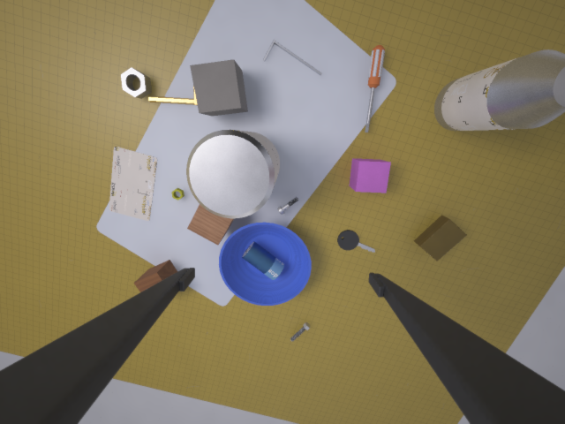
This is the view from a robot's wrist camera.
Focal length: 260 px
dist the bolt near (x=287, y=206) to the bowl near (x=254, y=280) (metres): 0.114
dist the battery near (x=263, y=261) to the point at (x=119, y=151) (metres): 0.223
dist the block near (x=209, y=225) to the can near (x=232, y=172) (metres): 0.109
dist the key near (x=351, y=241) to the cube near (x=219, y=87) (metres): 0.238
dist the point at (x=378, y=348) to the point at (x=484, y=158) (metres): 0.298
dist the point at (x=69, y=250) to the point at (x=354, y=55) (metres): 0.445
